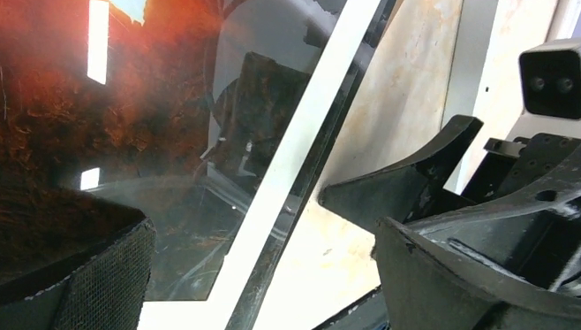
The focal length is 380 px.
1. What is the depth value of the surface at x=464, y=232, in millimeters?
178 mm
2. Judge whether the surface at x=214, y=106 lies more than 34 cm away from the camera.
no
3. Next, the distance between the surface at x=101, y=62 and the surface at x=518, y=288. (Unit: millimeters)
125 mm
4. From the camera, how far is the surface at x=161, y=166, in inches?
5.6 in
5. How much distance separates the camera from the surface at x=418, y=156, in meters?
0.261 m
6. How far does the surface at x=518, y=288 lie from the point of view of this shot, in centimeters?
8.4 cm
